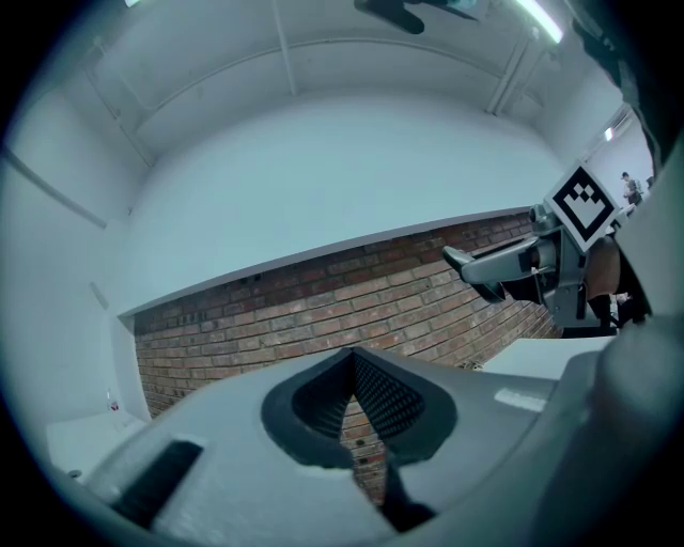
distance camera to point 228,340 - 61 cm
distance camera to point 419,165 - 68 cm
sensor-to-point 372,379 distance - 8 cm
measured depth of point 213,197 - 66 cm
